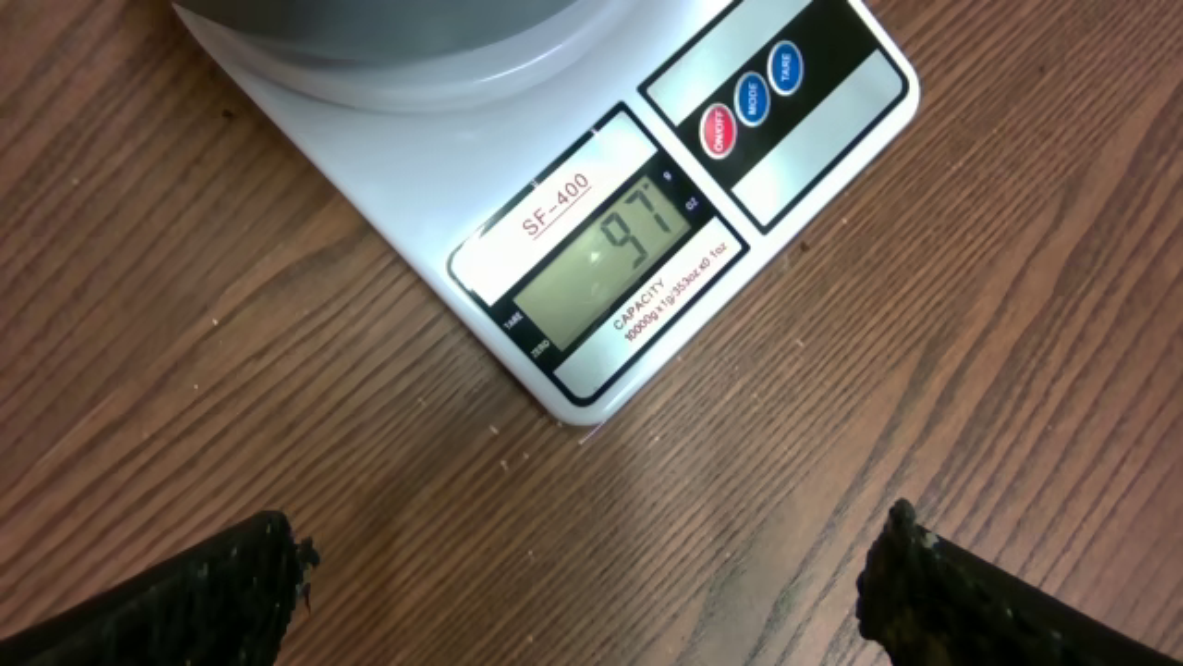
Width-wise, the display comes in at 0.019 m.
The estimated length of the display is 0.051 m.
